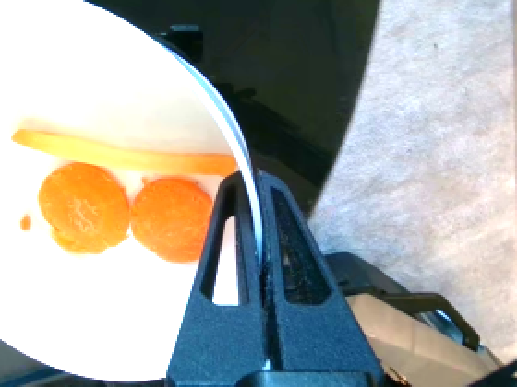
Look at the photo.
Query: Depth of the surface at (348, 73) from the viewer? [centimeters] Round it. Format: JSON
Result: {"estimate_cm": 27}
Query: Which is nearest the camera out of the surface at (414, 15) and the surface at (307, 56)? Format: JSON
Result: {"estimate": "surface at (307, 56)"}
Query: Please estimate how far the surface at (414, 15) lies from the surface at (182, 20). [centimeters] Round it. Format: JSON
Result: {"estimate_cm": 57}
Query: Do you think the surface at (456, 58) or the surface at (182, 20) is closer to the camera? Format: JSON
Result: {"estimate": "surface at (182, 20)"}
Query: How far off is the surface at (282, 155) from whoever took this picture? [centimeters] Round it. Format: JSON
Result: {"estimate_cm": 29}
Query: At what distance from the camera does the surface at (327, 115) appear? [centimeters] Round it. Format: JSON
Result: {"estimate_cm": 28}
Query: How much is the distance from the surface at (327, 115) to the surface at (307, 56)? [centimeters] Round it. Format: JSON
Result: {"estimate_cm": 4}
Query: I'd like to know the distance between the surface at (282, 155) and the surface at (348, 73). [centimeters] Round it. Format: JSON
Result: {"estimate_cm": 7}
